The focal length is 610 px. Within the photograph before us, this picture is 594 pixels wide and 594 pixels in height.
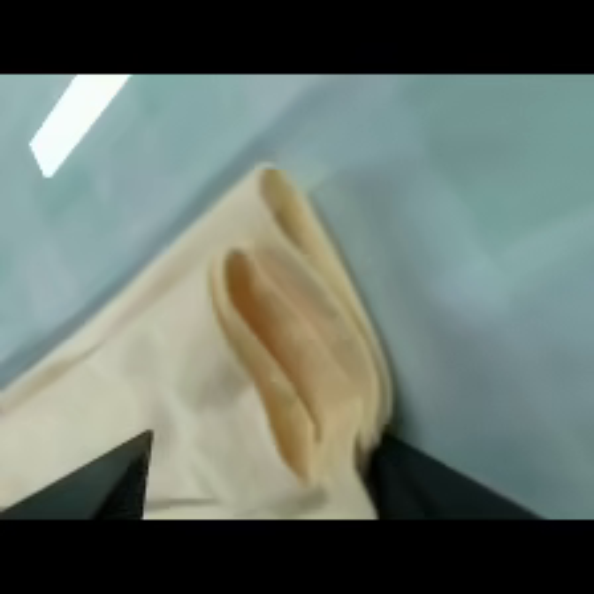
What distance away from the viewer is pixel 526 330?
13.7 centimetres

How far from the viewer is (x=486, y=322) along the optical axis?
5.60 inches

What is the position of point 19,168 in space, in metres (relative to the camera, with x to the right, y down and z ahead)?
(-0.094, -0.064, 0.240)

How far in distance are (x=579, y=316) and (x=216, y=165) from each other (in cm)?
10.6

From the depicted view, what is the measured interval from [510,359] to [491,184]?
0.04 m

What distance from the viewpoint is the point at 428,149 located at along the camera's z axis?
0.461 feet

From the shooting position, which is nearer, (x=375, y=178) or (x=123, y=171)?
(x=375, y=178)

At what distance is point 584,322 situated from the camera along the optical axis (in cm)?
12.9

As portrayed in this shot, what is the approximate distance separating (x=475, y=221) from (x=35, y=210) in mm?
173

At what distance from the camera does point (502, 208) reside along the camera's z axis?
13.4cm

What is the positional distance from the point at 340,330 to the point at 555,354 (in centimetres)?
5.2

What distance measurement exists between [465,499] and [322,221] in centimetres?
7.9

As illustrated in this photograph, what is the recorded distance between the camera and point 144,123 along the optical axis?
19.5 cm

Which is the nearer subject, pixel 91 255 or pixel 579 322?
pixel 579 322

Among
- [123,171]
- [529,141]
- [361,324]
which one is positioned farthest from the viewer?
[123,171]

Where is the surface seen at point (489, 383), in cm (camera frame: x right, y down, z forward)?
(5.5, 1.3, 14.6)

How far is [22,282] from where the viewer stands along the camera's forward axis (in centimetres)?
26.5

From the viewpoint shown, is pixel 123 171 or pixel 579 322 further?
pixel 123 171

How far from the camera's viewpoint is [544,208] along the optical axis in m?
0.13

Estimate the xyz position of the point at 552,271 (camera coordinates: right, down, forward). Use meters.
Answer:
(0.063, -0.013, 0.131)

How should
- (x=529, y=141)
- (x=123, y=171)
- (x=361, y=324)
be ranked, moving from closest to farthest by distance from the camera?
(x=529, y=141) < (x=361, y=324) < (x=123, y=171)

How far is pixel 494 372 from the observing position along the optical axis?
0.474 feet
